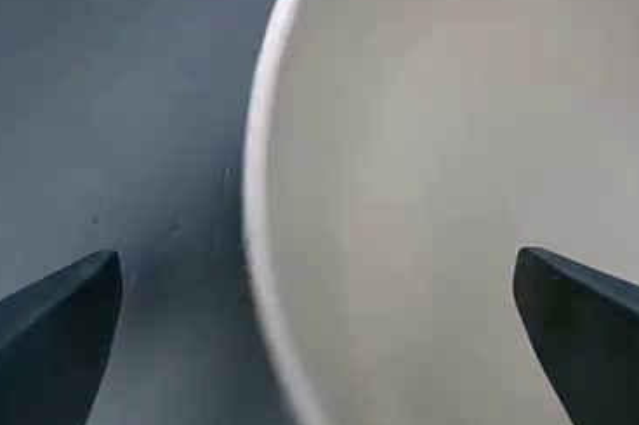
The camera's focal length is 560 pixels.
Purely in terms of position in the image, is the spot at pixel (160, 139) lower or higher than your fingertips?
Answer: higher
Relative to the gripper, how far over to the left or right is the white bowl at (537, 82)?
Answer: right by 7 centimeters
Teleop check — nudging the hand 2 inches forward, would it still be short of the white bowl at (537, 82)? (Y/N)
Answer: Y
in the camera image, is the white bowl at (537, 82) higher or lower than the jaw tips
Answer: higher
